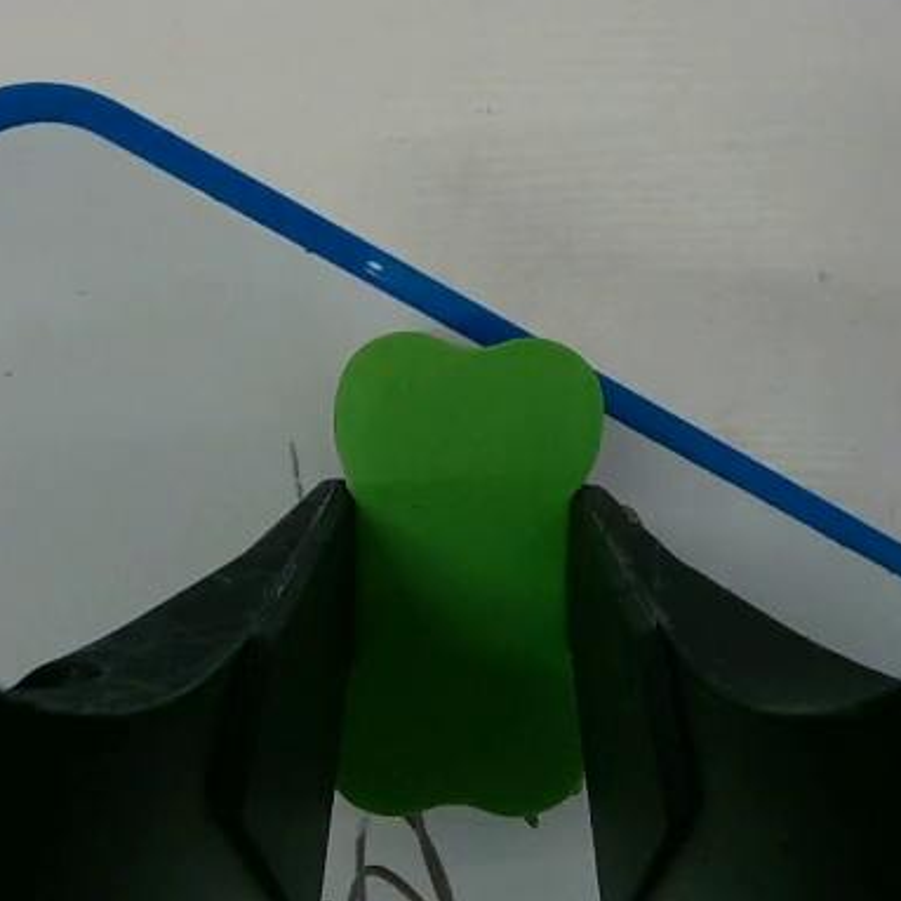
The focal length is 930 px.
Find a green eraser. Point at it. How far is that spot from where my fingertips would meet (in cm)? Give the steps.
Where the fingertips would meet: pixel (445, 490), depth ≈ 14.9 cm
Green eraser: pixel (464, 445), depth ≈ 13.6 cm
Ahead = object depth - fingertip depth = 13.6 - 14.9 = -1.3 cm
Right of the fingertips ≈ 0.3 cm
Down from the fingertips ≈ -0.8 cm
Straight-line distance = √(ahead² + right² + down²) = √((-1.3)² + 0.3² + (-0.8)²) = 1.6 cm
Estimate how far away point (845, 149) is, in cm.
24.1
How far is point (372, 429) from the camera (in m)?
0.135
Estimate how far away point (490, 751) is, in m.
0.135
